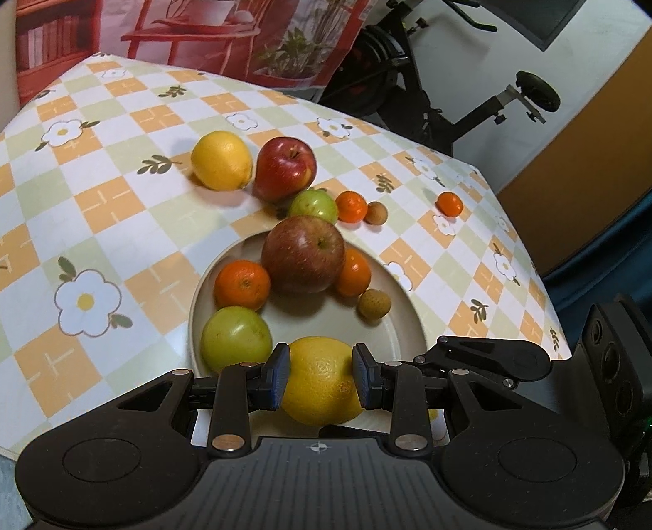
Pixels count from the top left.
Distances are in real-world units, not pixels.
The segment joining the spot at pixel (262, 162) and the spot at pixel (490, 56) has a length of 1455 millimeters.
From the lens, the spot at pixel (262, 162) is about 277 millimeters away.
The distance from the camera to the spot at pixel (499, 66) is 1064 millimeters.
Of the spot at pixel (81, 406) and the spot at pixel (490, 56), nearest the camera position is the spot at pixel (81, 406).
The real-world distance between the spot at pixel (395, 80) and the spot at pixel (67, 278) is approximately 1409 millimeters.
